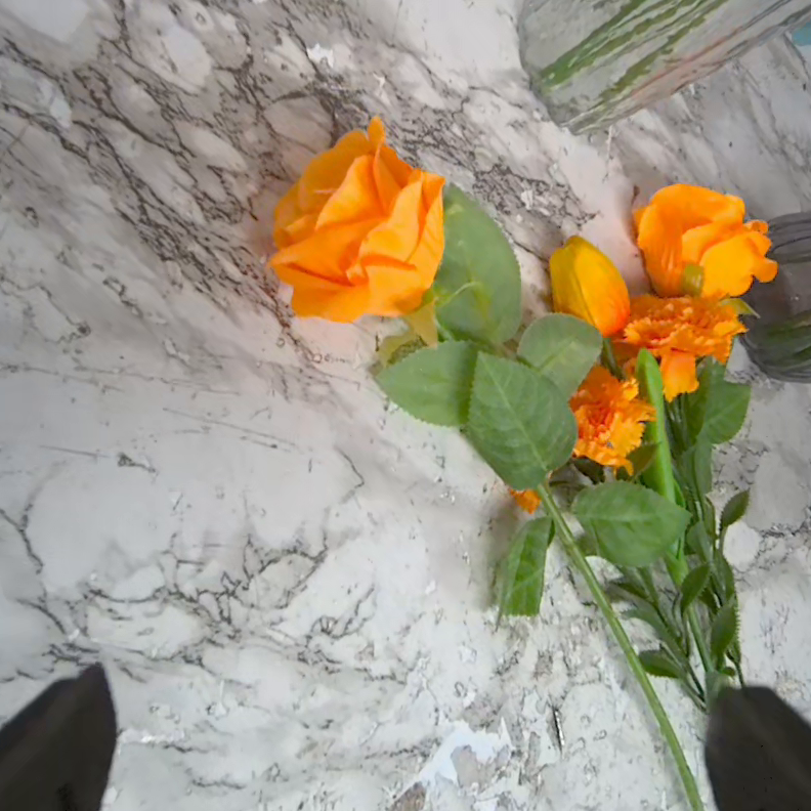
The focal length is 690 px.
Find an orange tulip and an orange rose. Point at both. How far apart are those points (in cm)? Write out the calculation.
Orange tulip: at (586, 281), depth ≈ 30.6 cm
Orange rose: at (360, 221), depth ≈ 21.6 cm
Difference in the image plane ≈ 9.4 cm
Depth difference = 30.6 − 21.6 = 9.0 cm
Distance = √(difference in the image plane² + depth difference²) = √(9.4² + 9.0²) = 13.0 cm
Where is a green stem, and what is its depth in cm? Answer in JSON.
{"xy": [579, 562], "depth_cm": 29.1}
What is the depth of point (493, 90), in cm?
33.2
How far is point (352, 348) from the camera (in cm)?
25.8
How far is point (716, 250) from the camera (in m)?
0.348
